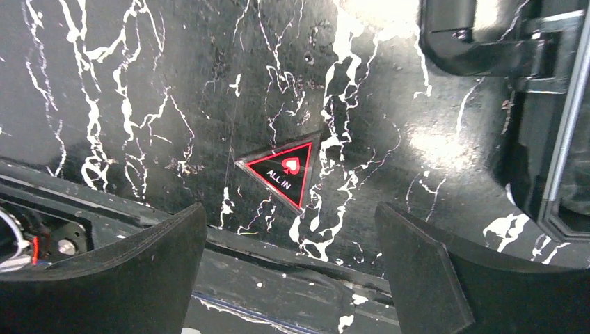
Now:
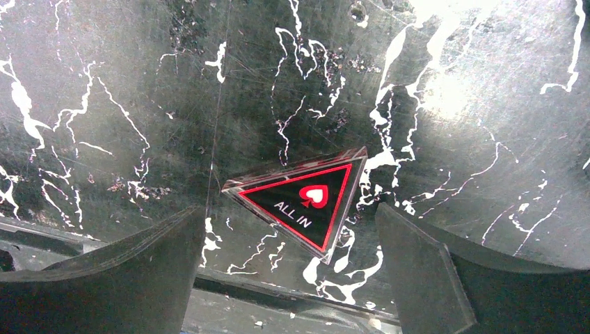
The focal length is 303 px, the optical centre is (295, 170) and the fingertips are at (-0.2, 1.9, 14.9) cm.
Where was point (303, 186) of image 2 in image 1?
[283, 158]
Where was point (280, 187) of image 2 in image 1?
[270, 159]
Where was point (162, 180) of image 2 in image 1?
[199, 160]
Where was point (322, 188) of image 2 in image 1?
[295, 159]
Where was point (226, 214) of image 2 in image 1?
[238, 184]
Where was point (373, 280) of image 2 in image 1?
[338, 237]
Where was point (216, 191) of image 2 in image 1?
[232, 166]
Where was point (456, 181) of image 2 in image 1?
[379, 155]
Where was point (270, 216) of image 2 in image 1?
[265, 182]
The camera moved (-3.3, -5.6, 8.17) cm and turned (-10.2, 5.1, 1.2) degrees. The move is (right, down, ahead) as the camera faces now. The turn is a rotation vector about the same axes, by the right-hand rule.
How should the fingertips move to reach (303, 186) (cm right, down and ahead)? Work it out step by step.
In image 1: (283, 158)
Lens distortion: small
Corrected for the turn = (283, 158) rotated by (10.2, -5.1, -1.2) degrees = (254, 103)
Parallax in y = 103 - 186 = -83 px
Pixels from centre = 103 - 170 = -67 px
Depth = (focal length · move down - pixels from centre · move ahead) / parallax = (303 · (-5.6) - (-67) · 8.17) / (-83) = (-1696.8 - (-547.39)) / (-83) = -1149.41 / (-83) = 13.8 cm
Right of the camera = (x - centre x) · depth / focal length = (303 - 295) · 13.8 / 303 = 0.4 cm
Down from the camera = (y - centre y) · depth / focal length = (186 - 170) · 13.8 / 303 = 0.7 cm
From the fingertips = (right, down, depth) - fingertips = (0.4, 0.7, 13.8) - (-0.2, 1.9, 14.9) = (0.6, -1.2, -1.1) cm
Would the fingertips close on that exact spot? maybe
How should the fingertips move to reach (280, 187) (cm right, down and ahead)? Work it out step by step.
In image 1: (270, 159)
Lens distortion: small
Corrected for the turn = (270, 159) rotated by (10.2, -5.1, -1.2) degrees = (241, 104)
Parallax in y = 104 - 187 = -83 px
Pixels from centre = 104 - 170 = -66 px
Depth = (focal length · move down - pixels from centre · move ahead) / parallax = (303 · (-5.6) - (-66) · 8.17) / (-83) = (-1696.8 - (-539.22)) / (-83) = -1157.58 / (-83) = 13.9 cm
Right of the camera = (x - centre x) · depth / focal length = (280 - 295) · 13.9 / 303 = -0.7 cm
Down from the camera = (y - centre y) · depth / focal length = (187 - 170) · 13.9 / 303 = 0.8 cm
From the fingertips = (right, down, depth) - fingertips = (-0.7, 0.8, 13.9) - (-0.2, 1.9, 14.9) = (-0.5, -1.1, -1.0) cm
Would the fingertips close on that exact spot? maybe
